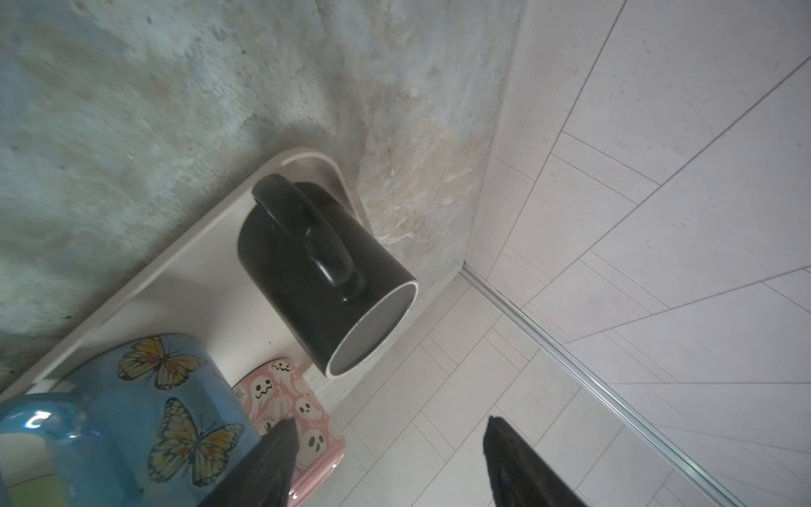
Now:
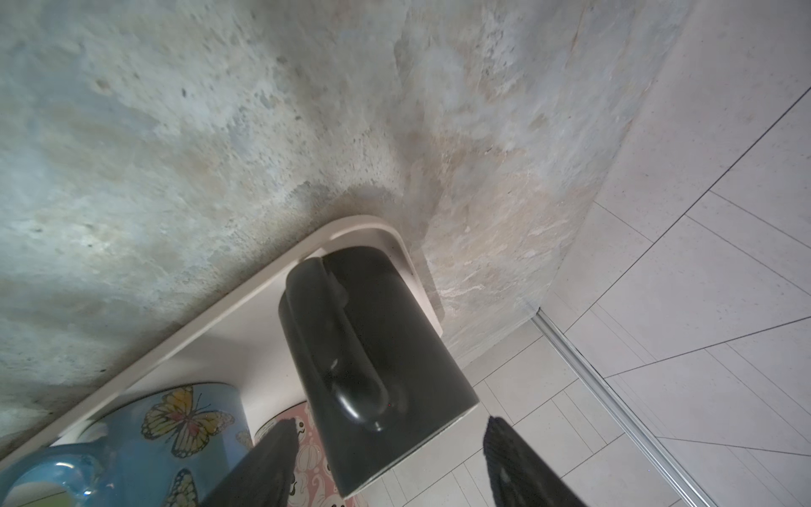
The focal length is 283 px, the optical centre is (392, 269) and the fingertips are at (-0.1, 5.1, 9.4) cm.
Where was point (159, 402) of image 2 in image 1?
[129, 351]
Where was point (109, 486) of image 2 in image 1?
[93, 432]
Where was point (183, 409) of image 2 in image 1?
[156, 353]
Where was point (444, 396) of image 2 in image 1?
[390, 276]
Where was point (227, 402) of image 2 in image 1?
[197, 350]
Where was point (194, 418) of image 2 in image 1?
[169, 360]
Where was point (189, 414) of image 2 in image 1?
[164, 357]
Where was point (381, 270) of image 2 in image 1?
[326, 201]
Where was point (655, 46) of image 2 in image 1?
[508, 14]
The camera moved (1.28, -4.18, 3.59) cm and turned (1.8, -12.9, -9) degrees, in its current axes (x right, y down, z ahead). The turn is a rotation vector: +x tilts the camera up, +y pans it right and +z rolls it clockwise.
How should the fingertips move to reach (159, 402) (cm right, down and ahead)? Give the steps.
In image 1: (129, 351)
Lens distortion: small
Without the rotation = (129, 351) rotated by (-1.8, 12.9, 9) degrees = (219, 316)
Parallax in y = 316 - 402 = -86 px
Pixels from centre = 316 - 269 = 47 px
Depth = (focal length * move down - pixels from centre * move ahead) / parallax = (283 * (-4.18) - 47 * 3.59) / (-86) = (-1182.94 - 168.73) / (-86) = -1351.67 / (-86) = 15.7 cm
Right of the camera ~ -12.9 cm
Down from the camera ~ 6.9 cm
From the fingertips = (right, down, depth) - fingertips = (-12.9, 6.9, 15.7) - (-0.1, 5.1, 9.4) = (-12.8, 1.8, 6.3) cm
Between the fingers? no
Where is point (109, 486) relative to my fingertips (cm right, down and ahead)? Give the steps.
In image 1: (93, 432)
Lens distortion: small
Without the rotation = (93, 432) rotated by (-1.8, 12.9, 9) degrees = (183, 376)
Parallax in y = 376 - 486 = -110 px
Pixels from centre = 376 - 269 = 107 px
Depth = (focal length * move down - pixels from centre * move ahead) / parallax = (283 * (-4.18) - 107 * 3.59) / (-110) = (-1182.94 - 384.13) / (-110) = -1567.07 / (-110) = 14.2 cm
Right of the camera ~ -14.3 cm
Down from the camera ~ 10.2 cm
From the fingertips = (right, down, depth) - fingertips = (-14.3, 10.2, 14.2) - (-0.1, 5.1, 9.4) = (-14.2, 5.1, 4.8) cm
Between the fingers? no
